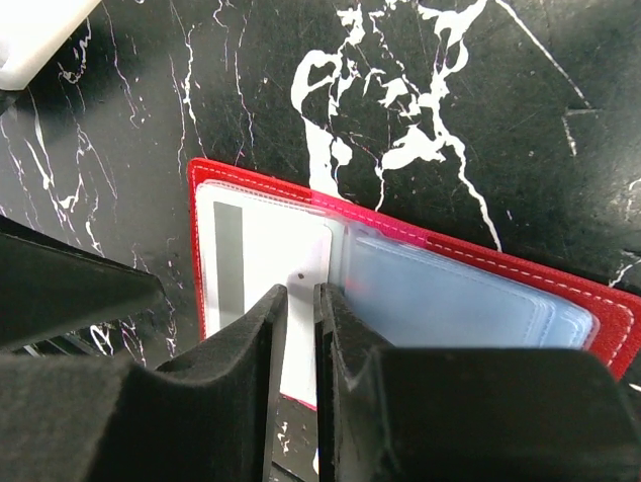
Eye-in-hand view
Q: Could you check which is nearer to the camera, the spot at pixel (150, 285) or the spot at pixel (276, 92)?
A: spot at pixel (276, 92)
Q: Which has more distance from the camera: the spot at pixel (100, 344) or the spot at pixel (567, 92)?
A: spot at pixel (100, 344)
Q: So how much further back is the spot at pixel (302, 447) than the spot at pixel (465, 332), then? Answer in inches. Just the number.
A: 3.5
